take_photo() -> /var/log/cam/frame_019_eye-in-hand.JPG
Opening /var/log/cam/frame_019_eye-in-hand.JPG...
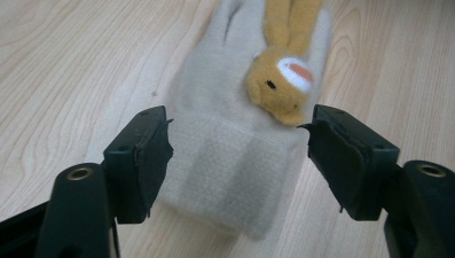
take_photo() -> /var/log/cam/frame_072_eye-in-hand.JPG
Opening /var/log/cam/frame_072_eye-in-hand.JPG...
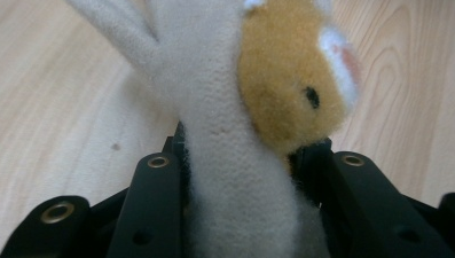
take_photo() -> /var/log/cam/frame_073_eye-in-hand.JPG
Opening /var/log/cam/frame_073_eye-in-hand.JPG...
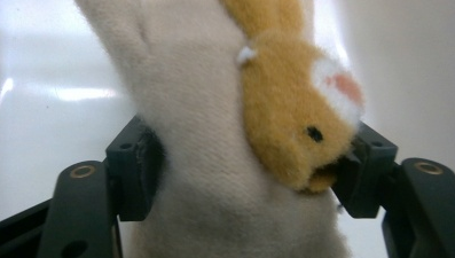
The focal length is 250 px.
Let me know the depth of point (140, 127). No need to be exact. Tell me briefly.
Depth: 0.08 m.
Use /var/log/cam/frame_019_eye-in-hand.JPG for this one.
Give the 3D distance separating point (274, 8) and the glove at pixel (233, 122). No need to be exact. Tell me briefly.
About 0.10 m.
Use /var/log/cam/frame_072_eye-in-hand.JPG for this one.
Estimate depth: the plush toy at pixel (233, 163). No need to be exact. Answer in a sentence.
That's 0.07 m.
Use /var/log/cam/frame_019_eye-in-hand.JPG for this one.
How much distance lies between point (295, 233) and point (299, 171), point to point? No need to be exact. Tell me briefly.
About 0.04 m apart.
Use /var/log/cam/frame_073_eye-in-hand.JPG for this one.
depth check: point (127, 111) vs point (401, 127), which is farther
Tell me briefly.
Farther: point (401, 127)
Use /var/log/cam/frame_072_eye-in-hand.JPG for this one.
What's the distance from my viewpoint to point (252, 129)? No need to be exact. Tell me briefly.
0.07 m from the camera.
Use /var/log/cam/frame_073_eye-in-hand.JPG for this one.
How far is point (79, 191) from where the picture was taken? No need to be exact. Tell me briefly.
Approximately 0.06 m.
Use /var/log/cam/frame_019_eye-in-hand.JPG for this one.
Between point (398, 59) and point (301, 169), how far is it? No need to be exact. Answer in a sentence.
I get 0.14 m.
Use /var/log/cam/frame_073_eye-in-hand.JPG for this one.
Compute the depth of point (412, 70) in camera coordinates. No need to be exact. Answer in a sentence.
The camera is 0.17 m from point (412, 70).
